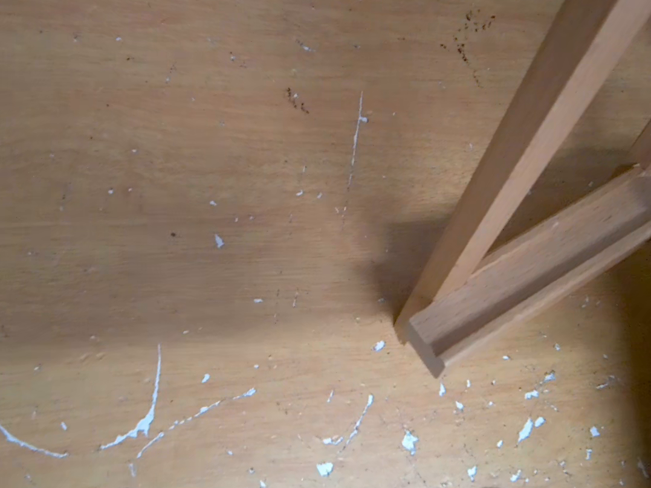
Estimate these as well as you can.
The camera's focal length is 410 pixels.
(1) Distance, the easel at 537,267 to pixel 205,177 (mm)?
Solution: I'd say 183 millimeters.
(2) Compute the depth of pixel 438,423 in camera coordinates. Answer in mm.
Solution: 232 millimeters.
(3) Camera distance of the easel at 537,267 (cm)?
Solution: I'd say 22 centimeters.
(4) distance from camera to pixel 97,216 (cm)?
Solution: Maybe 21 centimeters.
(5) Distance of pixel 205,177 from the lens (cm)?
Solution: I'd estimate 23 centimeters.
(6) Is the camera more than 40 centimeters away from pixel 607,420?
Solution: no
